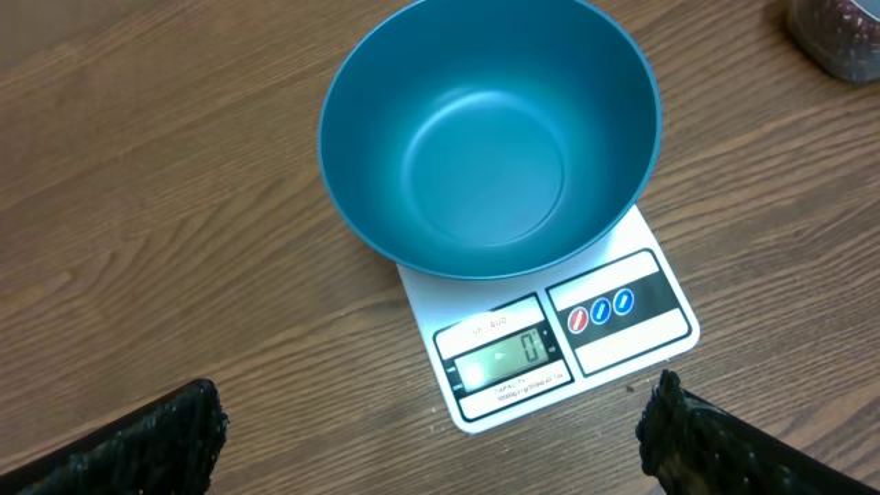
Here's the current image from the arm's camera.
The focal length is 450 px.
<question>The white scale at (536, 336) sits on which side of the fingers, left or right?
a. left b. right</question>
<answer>b. right</answer>
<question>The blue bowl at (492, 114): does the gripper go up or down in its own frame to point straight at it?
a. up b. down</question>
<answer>a. up</answer>
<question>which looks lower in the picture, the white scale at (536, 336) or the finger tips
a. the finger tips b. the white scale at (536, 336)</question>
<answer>a. the finger tips</answer>
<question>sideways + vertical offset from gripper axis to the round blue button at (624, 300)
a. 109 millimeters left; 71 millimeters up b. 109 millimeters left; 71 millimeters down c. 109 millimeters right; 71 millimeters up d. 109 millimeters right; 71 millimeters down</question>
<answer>d. 109 millimeters right; 71 millimeters down</answer>
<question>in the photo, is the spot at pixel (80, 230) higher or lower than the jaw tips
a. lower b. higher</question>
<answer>b. higher</answer>
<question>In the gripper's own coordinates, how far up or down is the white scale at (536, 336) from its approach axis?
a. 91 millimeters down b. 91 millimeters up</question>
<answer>a. 91 millimeters down</answer>
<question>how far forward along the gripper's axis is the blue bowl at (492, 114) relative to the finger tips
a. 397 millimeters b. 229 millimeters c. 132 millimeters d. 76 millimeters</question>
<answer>b. 229 millimeters</answer>
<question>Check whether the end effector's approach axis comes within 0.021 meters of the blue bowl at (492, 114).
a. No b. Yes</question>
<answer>a. No</answer>
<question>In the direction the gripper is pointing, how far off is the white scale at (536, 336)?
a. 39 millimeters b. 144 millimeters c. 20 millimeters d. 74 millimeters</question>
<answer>b. 144 millimeters</answer>
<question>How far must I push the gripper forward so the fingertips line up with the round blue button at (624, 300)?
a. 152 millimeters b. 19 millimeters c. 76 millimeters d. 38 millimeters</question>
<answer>a. 152 millimeters</answer>
